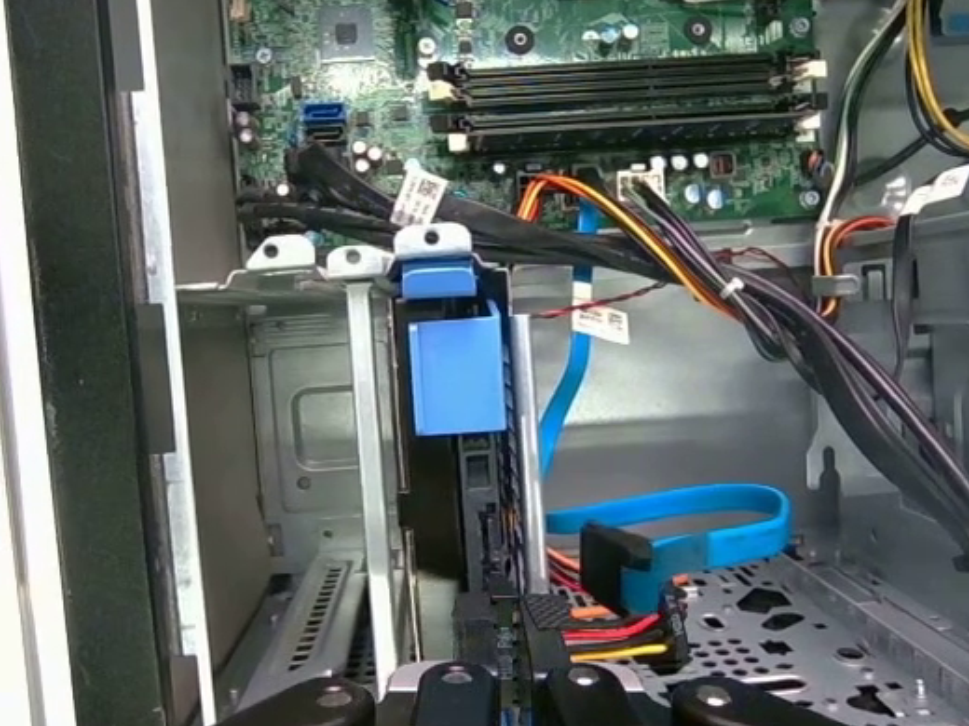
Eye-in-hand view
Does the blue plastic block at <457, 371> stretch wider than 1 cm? yes
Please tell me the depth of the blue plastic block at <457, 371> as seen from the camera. about 16.9 cm
